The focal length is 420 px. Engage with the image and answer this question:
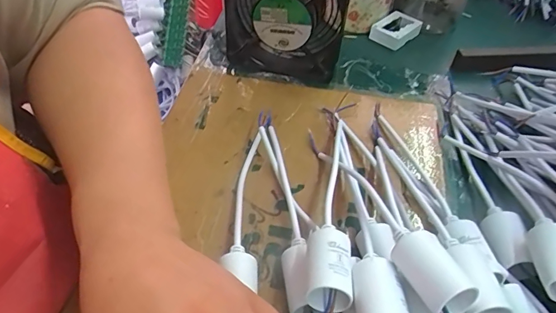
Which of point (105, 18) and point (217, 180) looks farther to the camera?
point (217, 180)

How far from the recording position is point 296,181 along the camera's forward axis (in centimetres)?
36.3

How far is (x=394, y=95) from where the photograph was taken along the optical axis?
1.479 feet

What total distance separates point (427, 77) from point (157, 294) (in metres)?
0.38

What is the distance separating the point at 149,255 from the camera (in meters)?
0.22

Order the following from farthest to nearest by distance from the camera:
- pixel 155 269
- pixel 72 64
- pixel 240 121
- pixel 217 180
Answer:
pixel 240 121 → pixel 217 180 → pixel 72 64 → pixel 155 269

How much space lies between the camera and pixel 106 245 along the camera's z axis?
0.23m

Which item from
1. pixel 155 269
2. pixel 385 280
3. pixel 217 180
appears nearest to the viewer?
pixel 155 269

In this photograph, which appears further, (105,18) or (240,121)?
(240,121)

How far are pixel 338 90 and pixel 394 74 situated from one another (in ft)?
0.26

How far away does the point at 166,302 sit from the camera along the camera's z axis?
196mm

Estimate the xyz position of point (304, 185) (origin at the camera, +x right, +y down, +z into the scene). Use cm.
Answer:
(2.2, 2.5, 35.8)

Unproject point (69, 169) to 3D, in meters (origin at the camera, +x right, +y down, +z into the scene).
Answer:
(-0.140, 0.009, 0.275)

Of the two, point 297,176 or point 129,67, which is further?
point 297,176

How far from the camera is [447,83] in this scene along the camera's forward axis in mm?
460

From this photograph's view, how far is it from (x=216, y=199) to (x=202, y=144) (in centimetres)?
6.6

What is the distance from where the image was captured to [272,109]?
416 mm

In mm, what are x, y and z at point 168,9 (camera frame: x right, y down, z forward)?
(-213, -282, 810)

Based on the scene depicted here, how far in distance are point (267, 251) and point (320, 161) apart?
102mm

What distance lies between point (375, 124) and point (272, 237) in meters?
0.16

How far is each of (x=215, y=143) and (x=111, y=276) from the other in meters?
0.19

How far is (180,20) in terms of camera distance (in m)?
0.81

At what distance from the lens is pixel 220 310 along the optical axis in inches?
7.93
